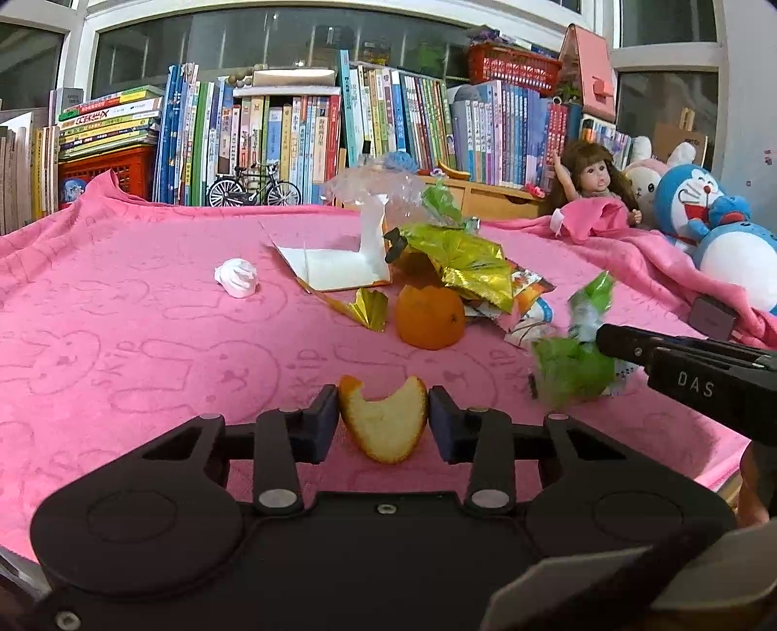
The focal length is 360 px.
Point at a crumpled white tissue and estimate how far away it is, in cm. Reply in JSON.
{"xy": [236, 277], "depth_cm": 28.4}
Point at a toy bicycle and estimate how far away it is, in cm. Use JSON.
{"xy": [253, 186], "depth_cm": 61.6}
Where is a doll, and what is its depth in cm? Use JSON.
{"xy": [598, 182], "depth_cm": 57.8}
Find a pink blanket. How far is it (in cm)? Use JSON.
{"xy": [121, 350], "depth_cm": 20.1}
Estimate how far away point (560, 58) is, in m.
0.671
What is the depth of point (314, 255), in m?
0.385
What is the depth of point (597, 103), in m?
0.629
